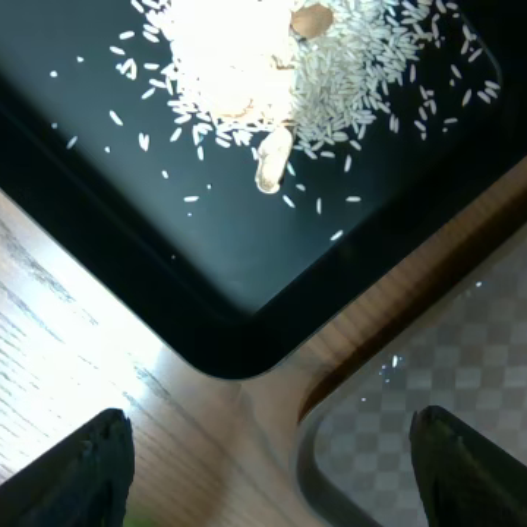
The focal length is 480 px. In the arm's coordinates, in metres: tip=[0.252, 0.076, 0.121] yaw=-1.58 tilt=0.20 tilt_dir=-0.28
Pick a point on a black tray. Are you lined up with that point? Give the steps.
Black tray: at (233, 277)
Where the gripper would land: (251, 263)
Offset right in the image: about -0.009 m
Offset up in the image: about -0.006 m
Image right, in the arm's axes = (cos(yaw), sin(yaw)) = (cos(-1.58), sin(-1.58)) = (-0.009, -1.000)
Image up, in the arm's axes = (-sin(yaw), cos(yaw)) = (1.000, -0.009)
Move = offset right * image right + offset up * image up = -0.009 * (-0.009, -1.000) + (-0.006) * (1.000, -0.009) = (-0.006, 0.009) m
Goal = tip + move = (0.252, 0.076) + (-0.006, 0.009) = (0.246, 0.085) m
Distance to move = sqrt((-0.006)^2 + 0.009^2) = 0.011 m
Lined up (within 0.02 m)? 0.011 < 0.02, so yes
